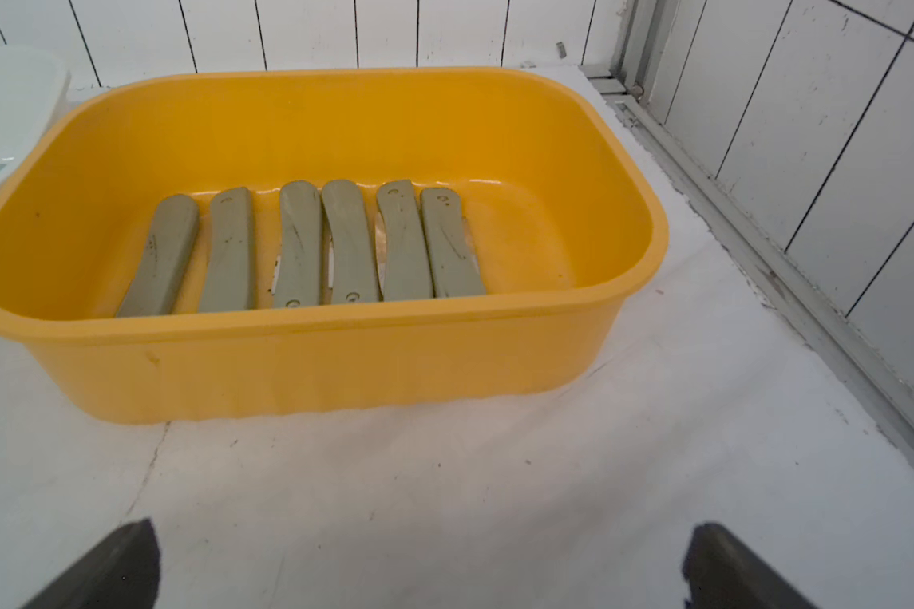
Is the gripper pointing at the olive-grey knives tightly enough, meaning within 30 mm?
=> no
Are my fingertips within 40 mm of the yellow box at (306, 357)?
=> no
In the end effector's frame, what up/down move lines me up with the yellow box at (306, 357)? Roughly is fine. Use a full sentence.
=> For the arm to point straight at the yellow box at (306, 357), its up/down shift in gripper coordinates is 21 mm down.
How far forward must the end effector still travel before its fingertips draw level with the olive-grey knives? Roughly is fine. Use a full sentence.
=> Moving straight along its axis, the tool tip reaches the level of the olive-grey knives after 166 mm.
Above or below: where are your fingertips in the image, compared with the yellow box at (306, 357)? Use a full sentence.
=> In the image, the fingertips are below the yellow box at (306, 357).
